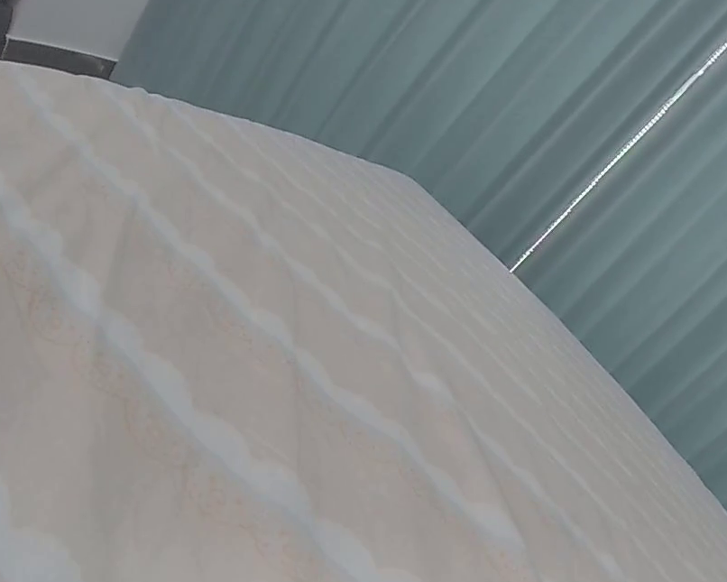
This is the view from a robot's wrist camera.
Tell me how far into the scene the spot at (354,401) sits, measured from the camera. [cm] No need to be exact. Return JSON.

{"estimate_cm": 21}

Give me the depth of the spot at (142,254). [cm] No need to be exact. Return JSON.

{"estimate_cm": 20}

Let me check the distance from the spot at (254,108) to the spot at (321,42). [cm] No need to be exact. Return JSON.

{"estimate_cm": 31}

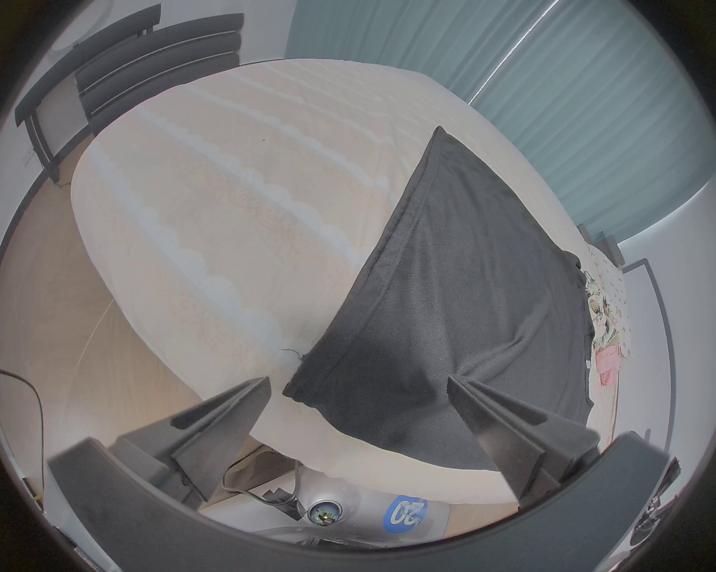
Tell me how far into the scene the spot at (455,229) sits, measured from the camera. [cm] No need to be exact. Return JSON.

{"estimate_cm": 18}

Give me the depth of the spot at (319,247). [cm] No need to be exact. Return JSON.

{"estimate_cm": 13}

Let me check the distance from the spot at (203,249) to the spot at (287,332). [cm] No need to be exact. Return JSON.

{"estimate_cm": 7}

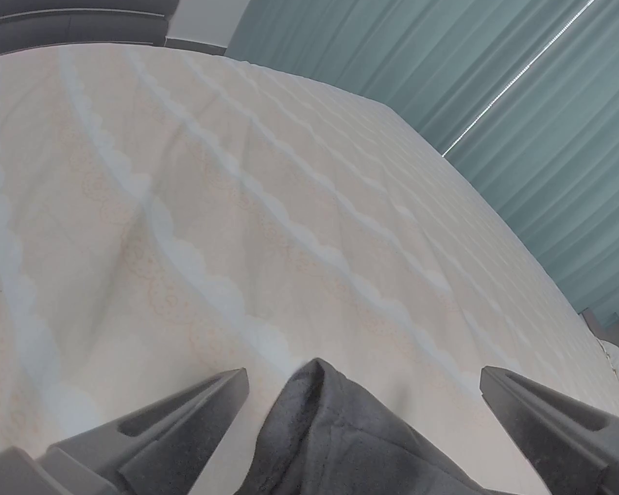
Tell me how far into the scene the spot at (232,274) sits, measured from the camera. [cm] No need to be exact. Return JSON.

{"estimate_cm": 13}

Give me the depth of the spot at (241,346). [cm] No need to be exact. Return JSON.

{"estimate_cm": 11}

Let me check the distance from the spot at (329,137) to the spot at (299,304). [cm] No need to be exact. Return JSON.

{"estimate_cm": 25}

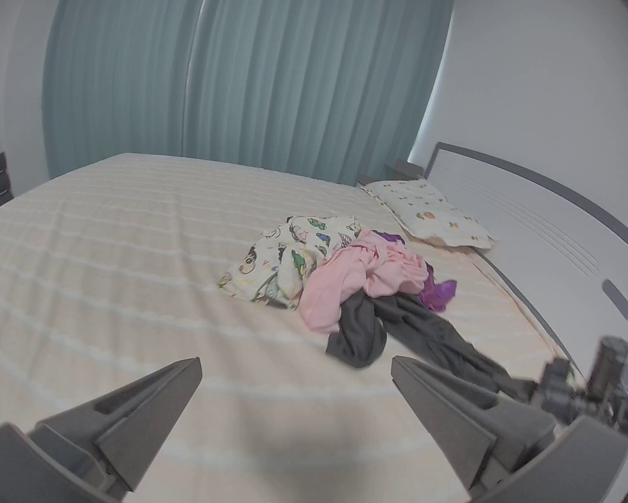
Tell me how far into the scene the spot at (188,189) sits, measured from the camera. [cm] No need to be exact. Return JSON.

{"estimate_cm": 63}

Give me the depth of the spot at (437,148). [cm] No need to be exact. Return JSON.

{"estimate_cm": 116}

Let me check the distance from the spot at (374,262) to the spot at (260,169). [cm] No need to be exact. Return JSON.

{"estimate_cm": 100}

